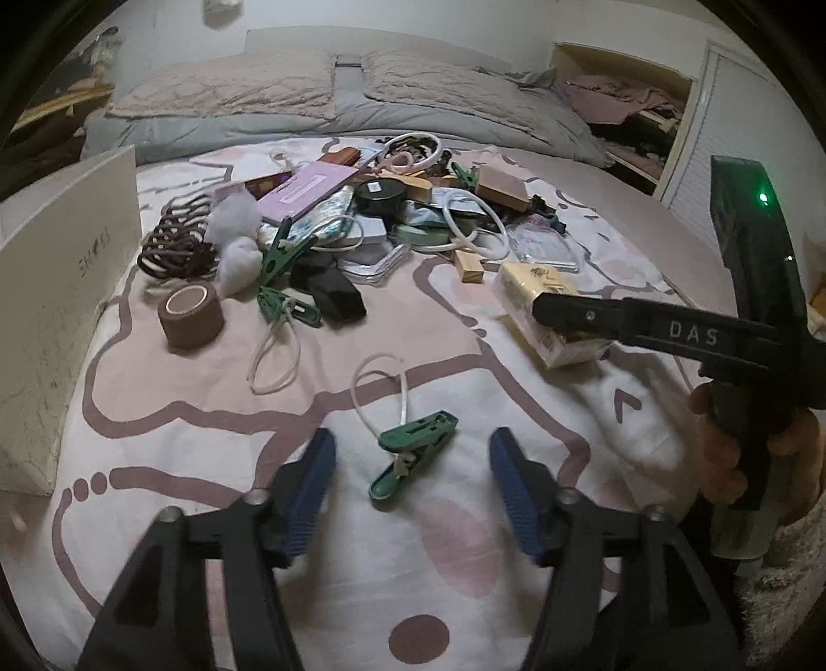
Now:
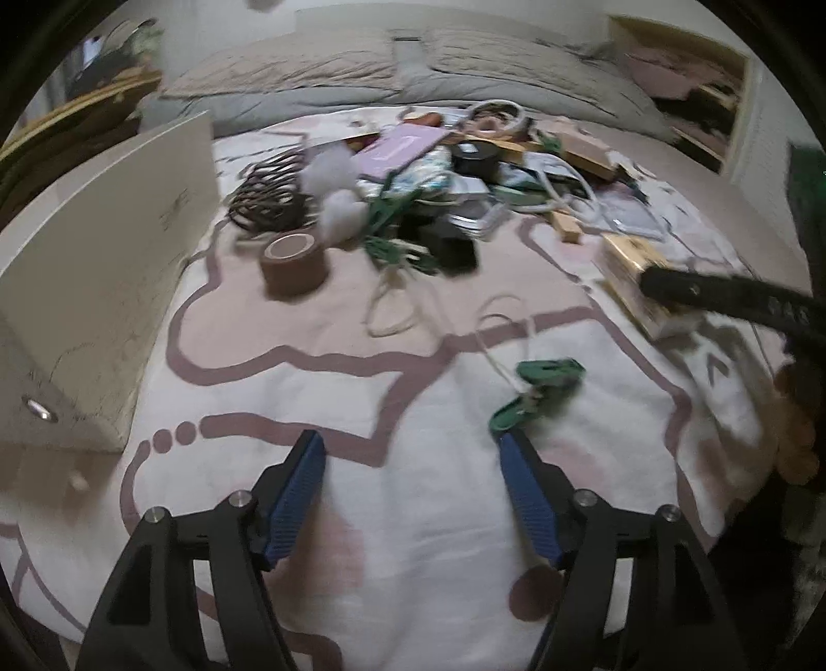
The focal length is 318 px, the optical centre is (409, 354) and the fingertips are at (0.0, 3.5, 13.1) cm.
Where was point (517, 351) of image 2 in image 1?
[394, 407]
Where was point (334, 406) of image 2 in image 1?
[220, 462]
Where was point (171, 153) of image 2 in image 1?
[94, 195]
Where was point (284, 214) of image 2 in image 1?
[191, 261]
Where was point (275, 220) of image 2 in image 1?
[183, 266]
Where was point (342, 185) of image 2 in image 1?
[243, 232]
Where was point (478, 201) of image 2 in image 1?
[378, 243]
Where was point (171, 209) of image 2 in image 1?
[89, 253]
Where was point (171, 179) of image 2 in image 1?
[92, 222]
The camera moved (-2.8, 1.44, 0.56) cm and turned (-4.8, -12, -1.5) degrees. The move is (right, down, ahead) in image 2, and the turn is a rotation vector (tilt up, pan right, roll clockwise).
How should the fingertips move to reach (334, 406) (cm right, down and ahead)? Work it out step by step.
Match in image 1: (220, 462)
Lens distortion: too large to triangulate
Depth ≈ 13.2 cm
Right of the camera = (x - centre x) × depth / focal length = (334 - 409) × 13.2 / 318 = -3.1 cm
Down from the camera = (y - centre y) × depth / focal length = (406 - 354) × 13.2 / 318 = 2.2 cm
From the fingertips = (right, down, depth) - fingertips = (-3.1, 2.2, 13.2) - (0.0, 3.5, 13.1) = (-3.1, -1.3, 0.1) cm
Would the fingertips close on that exact spot? maybe
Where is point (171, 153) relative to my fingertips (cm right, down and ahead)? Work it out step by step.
Match in image 1: (94, 195)
Lens distortion: too large to triangulate
Depth ≈ 15.4 cm
Right of the camera ≈ -18.3 cm
Down from the camera ≈ -15.5 cm
From the fingertips = (right, down, depth) - fingertips = (-18.3, -15.5, 15.4) - (0.0, 3.5, 13.1) = (-18.3, -19.0, 2.3) cm
Would the fingertips close on that exact spot? no
